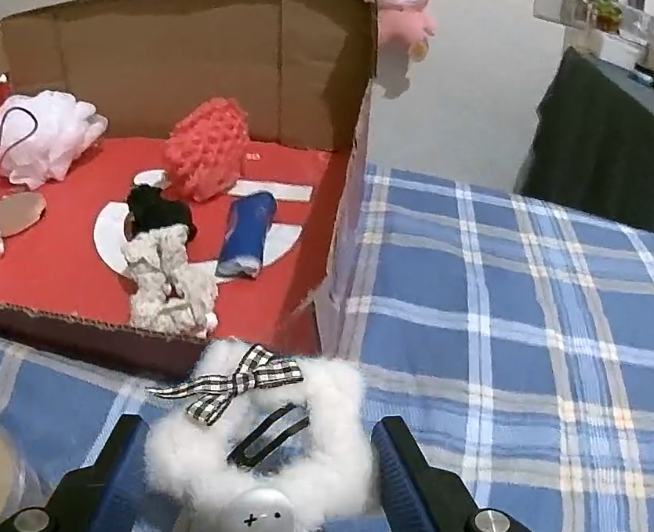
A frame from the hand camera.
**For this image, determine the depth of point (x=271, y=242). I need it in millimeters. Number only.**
294

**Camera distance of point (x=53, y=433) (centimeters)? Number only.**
17

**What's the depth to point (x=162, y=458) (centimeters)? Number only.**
10

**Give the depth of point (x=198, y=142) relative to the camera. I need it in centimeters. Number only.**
31

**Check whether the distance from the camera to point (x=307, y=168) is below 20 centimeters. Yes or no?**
No

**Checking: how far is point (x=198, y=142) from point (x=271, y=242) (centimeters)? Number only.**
9

